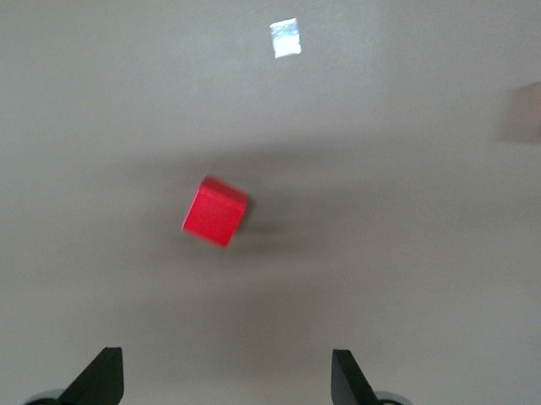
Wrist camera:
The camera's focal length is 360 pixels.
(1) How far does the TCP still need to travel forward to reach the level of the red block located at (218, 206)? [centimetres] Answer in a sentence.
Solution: Projected onto the approach axis, the distance from the fingertips to the red block located at (218, 206) comes to 17.7 centimetres.
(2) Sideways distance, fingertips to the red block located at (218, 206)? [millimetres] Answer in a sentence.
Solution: Lining my fingers up with the red block located at (218, 206) takes a sideways move of 21 millimetres to the left.
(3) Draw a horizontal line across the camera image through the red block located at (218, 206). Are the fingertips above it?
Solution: No.
